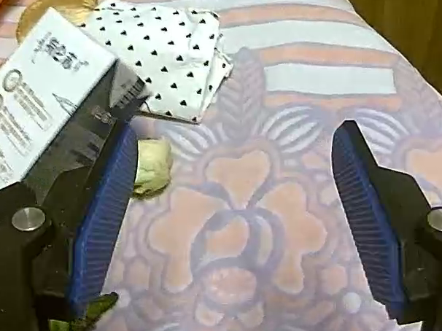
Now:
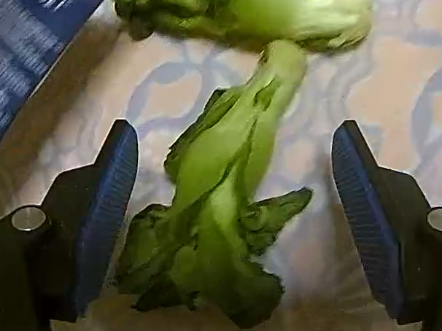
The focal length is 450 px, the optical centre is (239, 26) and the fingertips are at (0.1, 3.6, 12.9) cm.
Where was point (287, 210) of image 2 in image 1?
[101, 306]
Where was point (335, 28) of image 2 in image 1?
[139, 181]
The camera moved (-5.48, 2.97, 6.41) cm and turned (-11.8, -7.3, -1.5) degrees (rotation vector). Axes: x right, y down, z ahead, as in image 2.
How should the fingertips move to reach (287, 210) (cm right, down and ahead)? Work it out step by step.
Match in image 1: (101, 306)
Lens distortion: too large to triangulate
Depth: about 12.6 cm
Right of the camera: about 1.4 cm
Down from the camera: about 5.5 cm
From the fingertips = (right, down, depth) - fingertips = (1.4, 5.5, 12.6) - (0.1, 3.6, 12.9) = (1.3, 1.9, -0.3) cm
Between the fingers? maybe
